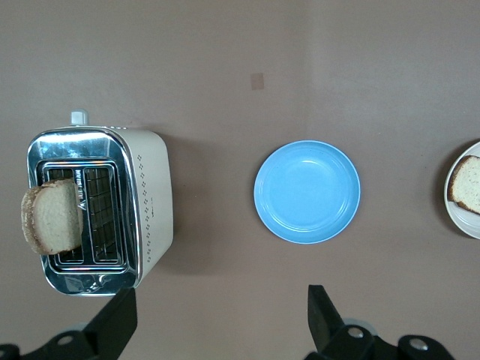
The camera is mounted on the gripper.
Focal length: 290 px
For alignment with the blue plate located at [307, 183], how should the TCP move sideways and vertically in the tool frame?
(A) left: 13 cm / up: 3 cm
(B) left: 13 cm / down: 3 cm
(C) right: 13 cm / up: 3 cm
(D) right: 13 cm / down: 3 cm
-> (C) right: 13 cm / up: 3 cm
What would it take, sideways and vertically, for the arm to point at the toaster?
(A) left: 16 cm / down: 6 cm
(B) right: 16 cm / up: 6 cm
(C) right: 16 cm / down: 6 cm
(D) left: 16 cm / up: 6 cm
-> (D) left: 16 cm / up: 6 cm
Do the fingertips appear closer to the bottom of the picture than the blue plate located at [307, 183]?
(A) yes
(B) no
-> (A) yes
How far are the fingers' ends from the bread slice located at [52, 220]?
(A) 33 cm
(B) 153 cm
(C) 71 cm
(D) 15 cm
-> (A) 33 cm
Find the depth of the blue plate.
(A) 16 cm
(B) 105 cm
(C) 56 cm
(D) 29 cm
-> (C) 56 cm
